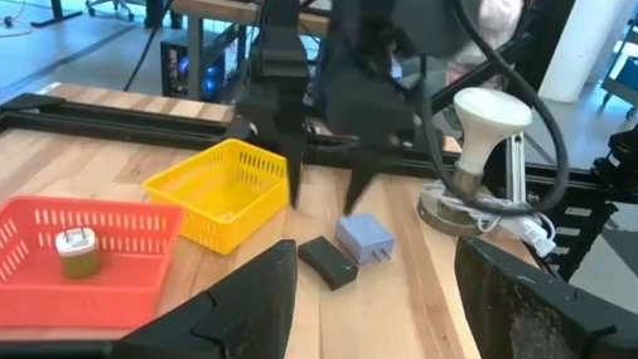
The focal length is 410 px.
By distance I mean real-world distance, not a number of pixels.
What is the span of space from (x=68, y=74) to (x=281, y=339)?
3.505 m

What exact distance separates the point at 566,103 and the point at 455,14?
4489 mm

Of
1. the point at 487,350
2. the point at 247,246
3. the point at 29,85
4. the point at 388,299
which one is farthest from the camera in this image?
the point at 29,85

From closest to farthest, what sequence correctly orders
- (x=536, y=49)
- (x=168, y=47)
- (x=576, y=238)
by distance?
(x=536, y=49)
(x=576, y=238)
(x=168, y=47)

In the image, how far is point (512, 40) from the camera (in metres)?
0.538

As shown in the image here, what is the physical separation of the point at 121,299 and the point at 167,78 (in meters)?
2.331

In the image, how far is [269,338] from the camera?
79 mm

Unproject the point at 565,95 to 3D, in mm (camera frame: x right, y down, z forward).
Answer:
(2372, -812, 3765)

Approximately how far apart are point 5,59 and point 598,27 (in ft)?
15.591

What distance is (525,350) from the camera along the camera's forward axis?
0.234 feet

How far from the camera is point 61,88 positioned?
0.737m

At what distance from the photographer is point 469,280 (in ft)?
0.311

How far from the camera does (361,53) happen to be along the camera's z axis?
1.005 ft

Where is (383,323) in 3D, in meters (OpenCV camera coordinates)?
(0.062, 0.138, 0.386)

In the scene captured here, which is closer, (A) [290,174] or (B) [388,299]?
(A) [290,174]

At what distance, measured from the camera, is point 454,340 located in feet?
1.235

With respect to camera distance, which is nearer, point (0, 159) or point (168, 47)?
point (0, 159)

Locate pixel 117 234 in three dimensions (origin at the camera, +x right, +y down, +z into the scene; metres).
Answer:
(-0.195, 0.054, 0.408)

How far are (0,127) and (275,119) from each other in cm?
48.4

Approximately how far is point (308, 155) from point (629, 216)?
2638 millimetres

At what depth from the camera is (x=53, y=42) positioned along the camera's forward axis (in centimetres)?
355.2

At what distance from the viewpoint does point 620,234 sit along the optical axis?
7.261 feet

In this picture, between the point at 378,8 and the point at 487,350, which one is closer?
the point at 487,350
